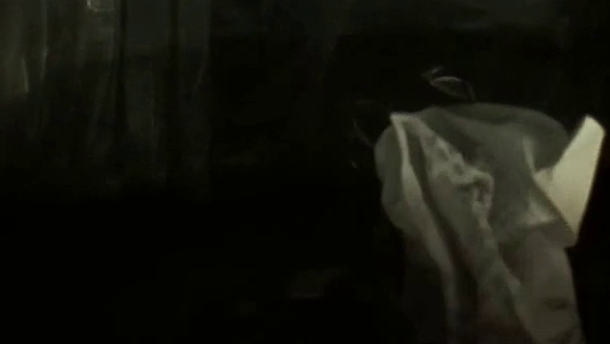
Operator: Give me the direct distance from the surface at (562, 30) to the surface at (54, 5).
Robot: My estimate is 29.9 centimetres.
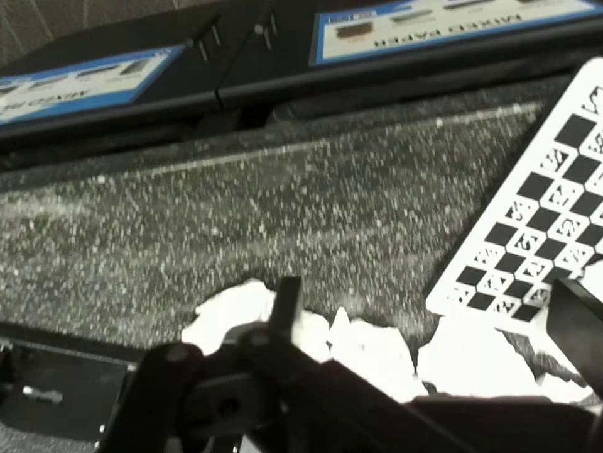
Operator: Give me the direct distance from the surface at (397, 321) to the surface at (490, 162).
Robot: My estimate is 15.6 centimetres.
